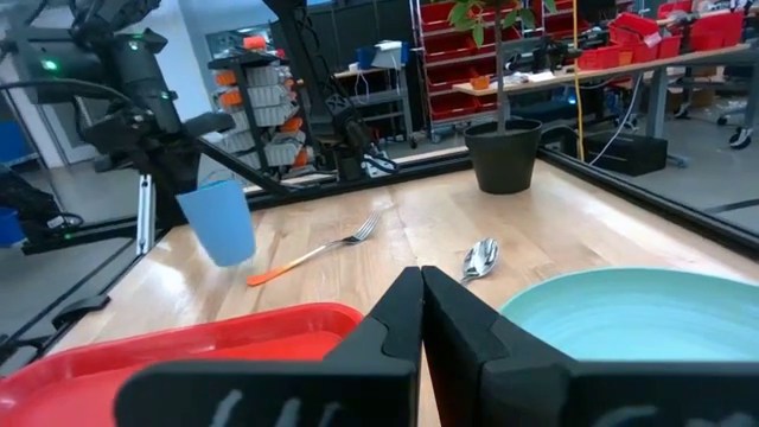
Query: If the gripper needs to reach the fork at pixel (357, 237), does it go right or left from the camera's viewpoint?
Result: Left.
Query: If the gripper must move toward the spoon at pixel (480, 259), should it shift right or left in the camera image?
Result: Right.
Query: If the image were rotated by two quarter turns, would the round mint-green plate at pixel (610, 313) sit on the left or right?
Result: Left.
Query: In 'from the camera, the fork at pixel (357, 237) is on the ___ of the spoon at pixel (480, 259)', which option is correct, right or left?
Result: Left.
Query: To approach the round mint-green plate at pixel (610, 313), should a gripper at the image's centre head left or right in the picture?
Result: Right.
